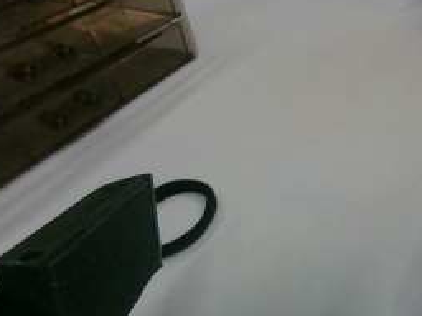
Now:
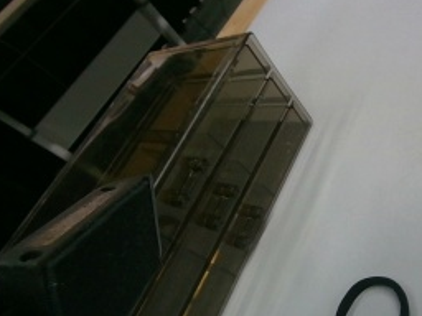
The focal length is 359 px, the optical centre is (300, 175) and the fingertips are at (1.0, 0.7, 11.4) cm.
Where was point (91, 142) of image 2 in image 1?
out of view
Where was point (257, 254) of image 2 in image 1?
[75, 148]
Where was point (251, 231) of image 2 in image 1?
[77, 117]
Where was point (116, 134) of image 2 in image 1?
out of view
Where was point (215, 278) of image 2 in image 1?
out of view
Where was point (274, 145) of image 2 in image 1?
[145, 56]
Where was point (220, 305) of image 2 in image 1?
out of view
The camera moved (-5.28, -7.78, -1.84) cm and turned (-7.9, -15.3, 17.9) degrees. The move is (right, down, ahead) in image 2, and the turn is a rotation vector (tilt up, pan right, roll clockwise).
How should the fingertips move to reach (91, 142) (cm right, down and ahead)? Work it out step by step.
Match in image 1: out of view, so can't triangulate
Depth by eye ~ 29.9 cm
Right of the camera = (x - centre x) * depth / focal length = (91 - 300) * 29.9 / 359 = -17.4 cm
Down from the camera = (y - centre y) * depth / focal length = (142 - 175) * 29.9 / 359 = -2.7 cm
From the fingertips = (right, down, depth) - fingertips = (-17.4, -2.7, 29.9) - (1.0, 0.7, 11.4) = (-18.4, -3.4, 18.5) cm
If I closed now, would that point be between the fingertips? no
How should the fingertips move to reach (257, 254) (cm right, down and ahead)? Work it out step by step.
Match in image 1: (75, 148)
Lens distortion: small
Corrected for the turn = (75, 148) rotated by (7.9, 15.3, -17.9) degrees = (185, 154)
Disparity in y = 154 - 254 = -100 px
Pixels from centre = 154 - 175 = -21 px
Depth = (focal length * move down - pixels from centre * move ahead) / disparity = (359 * (-7.78) - (-21) * (-1.84)) / (-100) = (-2793.02 - 38.64) / (-100) = -2831.66 / (-100) = 28.3 cm
Right of the camera = (x - centre x) * depth / focal length = (257 - 300) * 28.3 / 359 = -3.4 cm
Down from the camera = (y - centre y) * depth / focal length = (254 - 175) * 28.3 / 359 = 6.2 cm
From the fingertips = (right, down, depth) - fingertips = (-3.4, 6.2, 28.3) - (1.0, 0.7, 11.4) = (-4.4, 5.5, 16.9) cm
If I closed now, would that point be between the fingertips? no
